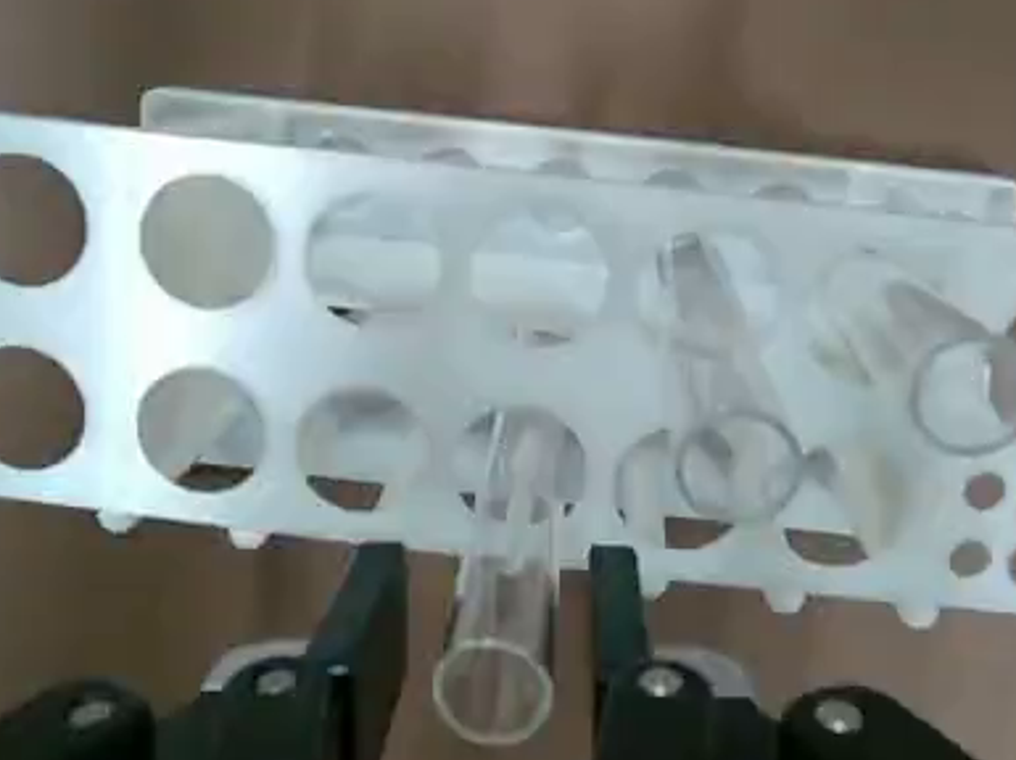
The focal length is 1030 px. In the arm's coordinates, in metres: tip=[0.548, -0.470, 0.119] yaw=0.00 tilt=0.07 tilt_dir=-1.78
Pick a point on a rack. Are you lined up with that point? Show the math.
Rack: at (576, 362)
Where the gripper would land: (499, 599)
Error right in the picture ≈ 0.012 m
Error up in the picture ≈ 0.031 m
Picture right, in the arm's axes = (cos(yaw), sin(yaw)) = (cos(0.00), sin(0.00)) = (1.000, 0.000)
Picture up, in the arm's axes = (-sin(yaw), cos(yaw)) = (0.000, 1.000)
Move = error right * picture right + error up * picture up = 0.012 * (1.000, 0.000) + 0.031 * (0.000, 1.000) = (0.012, 0.031) m
Goal = tip + move = (0.548, -0.470) + (0.012, 0.031) = (0.560, -0.439) m
Length of the move = sqrt(0.012^2 + 0.031^2) = 0.033 m
Lined up (within 0.02 m)? 0.033 >= 0.02, so no
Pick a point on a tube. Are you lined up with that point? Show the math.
Tube: at (508, 602)
Where the gripper would land: (499, 599)
Error right in the picture ≈ 0.003 m
Error up in the picture ≈ 0.008 m
Picture right, in the arm's axes = (cos(yaw), sin(yaw)) = (cos(0.00), sin(0.00)) = (1.000, 0.000)
Picture up, in the arm's axes = (-sin(yaw), cos(yaw)) = (0.000, 1.000)
Move = error right * picture right + error up * picture up = 0.003 * (1.000, 0.000) + 0.008 * (0.000, 1.000) = (0.003, 0.008) m
Goal = tip + move = (0.548, -0.470) + (0.003, 0.008) = (0.551, -0.462) m
Length of the move = sqrt(0.003^2 + 0.008^2) = 0.009 m
Lined up (within 0.02 m)? 0.009 < 0.02, so yes
